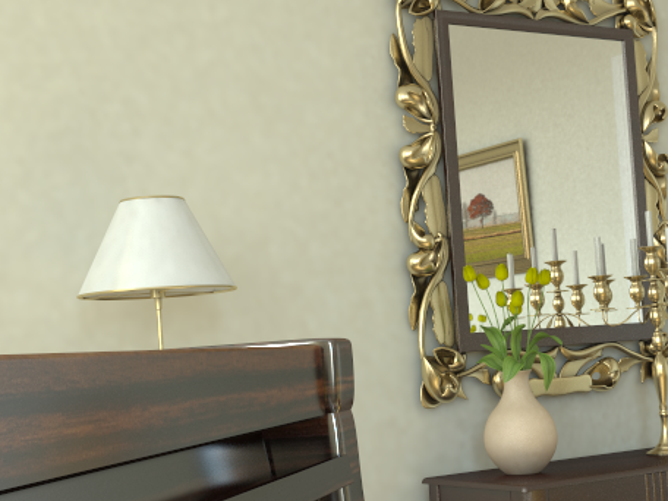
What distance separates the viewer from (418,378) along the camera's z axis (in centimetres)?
387

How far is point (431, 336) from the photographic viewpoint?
391cm

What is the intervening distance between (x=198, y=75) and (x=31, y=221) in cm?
63

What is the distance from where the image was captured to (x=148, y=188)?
11.5 feet

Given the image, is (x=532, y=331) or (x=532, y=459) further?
(x=532, y=331)

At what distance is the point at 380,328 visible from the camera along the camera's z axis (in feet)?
12.5

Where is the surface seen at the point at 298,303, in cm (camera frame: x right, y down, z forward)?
(-10, 15, 369)

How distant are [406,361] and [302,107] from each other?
806mm

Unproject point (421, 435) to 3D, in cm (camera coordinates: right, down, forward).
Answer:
(26, 55, 385)

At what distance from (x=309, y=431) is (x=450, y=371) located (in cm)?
304

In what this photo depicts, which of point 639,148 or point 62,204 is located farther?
point 639,148

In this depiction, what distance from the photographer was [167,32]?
357 centimetres

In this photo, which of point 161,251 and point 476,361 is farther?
point 476,361

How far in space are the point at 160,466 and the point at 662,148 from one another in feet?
13.1

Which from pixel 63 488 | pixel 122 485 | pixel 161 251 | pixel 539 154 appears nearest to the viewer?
pixel 63 488

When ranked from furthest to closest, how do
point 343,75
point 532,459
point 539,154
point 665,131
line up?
1. point 665,131
2. point 539,154
3. point 343,75
4. point 532,459

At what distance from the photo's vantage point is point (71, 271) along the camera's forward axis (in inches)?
132

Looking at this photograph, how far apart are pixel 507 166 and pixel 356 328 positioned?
2.43ft

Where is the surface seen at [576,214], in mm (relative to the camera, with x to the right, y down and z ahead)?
(785, -116, 4187)

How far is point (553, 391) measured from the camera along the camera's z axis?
4.07 meters

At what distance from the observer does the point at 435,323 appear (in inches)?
153

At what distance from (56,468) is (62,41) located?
3047 millimetres

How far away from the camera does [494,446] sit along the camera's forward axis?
3.64 meters
